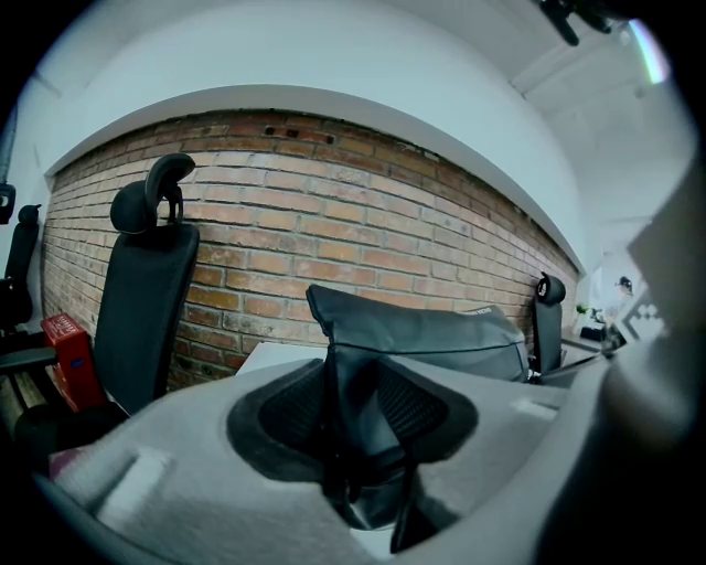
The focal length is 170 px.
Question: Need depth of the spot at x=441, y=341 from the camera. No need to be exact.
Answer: 5 inches

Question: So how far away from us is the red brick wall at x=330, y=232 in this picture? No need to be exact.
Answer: 17 inches

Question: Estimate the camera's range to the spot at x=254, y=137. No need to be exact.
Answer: 15 inches

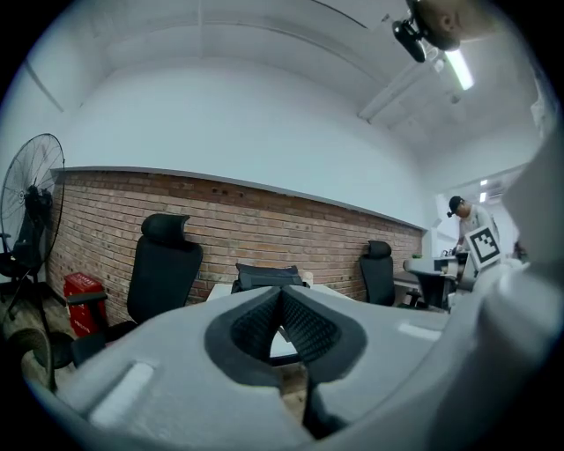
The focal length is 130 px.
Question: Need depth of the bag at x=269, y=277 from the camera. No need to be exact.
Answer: 22 inches

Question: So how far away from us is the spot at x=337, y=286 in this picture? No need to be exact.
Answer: 42 inches

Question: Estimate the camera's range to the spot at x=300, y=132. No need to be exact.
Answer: 38 inches

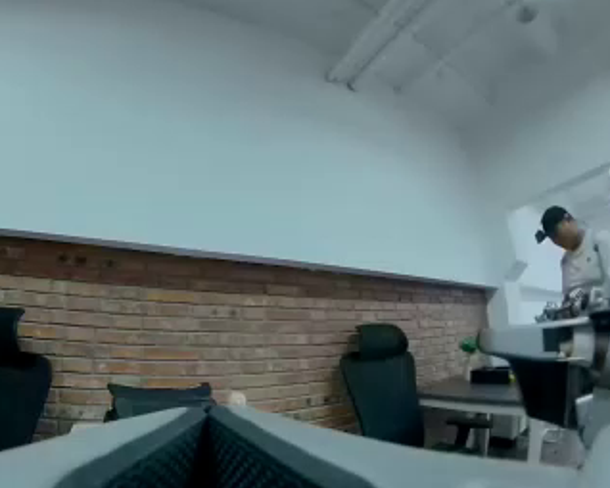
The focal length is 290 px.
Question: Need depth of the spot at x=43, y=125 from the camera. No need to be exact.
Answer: 31 inches

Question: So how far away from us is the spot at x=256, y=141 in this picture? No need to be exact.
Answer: 54 inches

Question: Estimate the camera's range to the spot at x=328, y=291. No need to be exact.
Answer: 61 inches

